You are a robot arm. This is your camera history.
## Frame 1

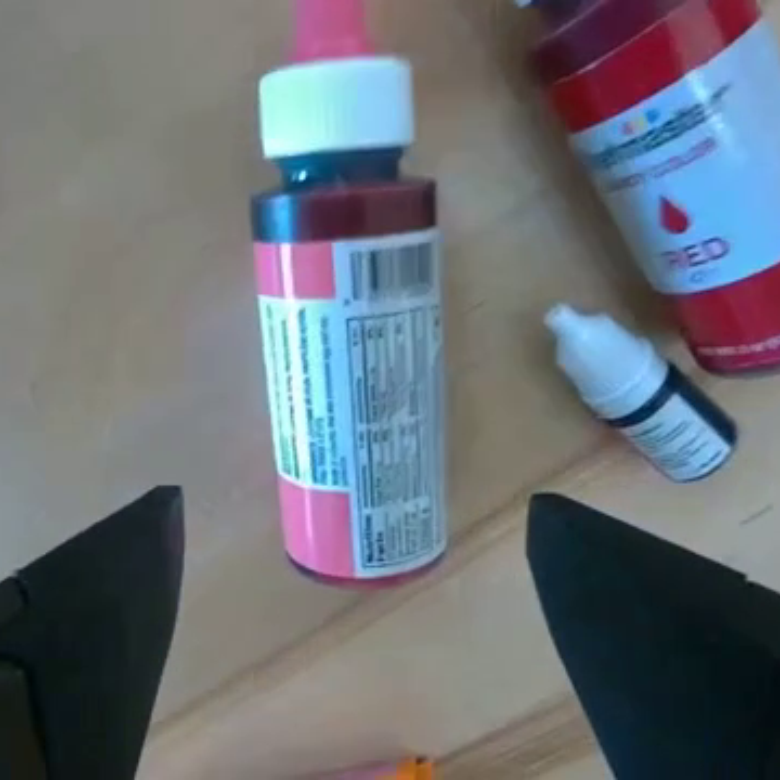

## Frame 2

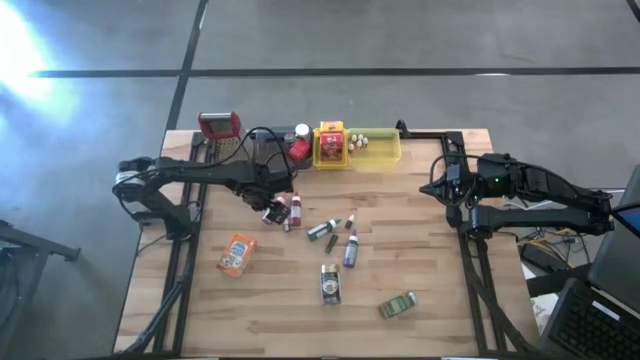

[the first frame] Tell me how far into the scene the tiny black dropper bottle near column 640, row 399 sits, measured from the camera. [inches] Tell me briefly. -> The camera is 6 inches from the tiny black dropper bottle near column 640, row 399.
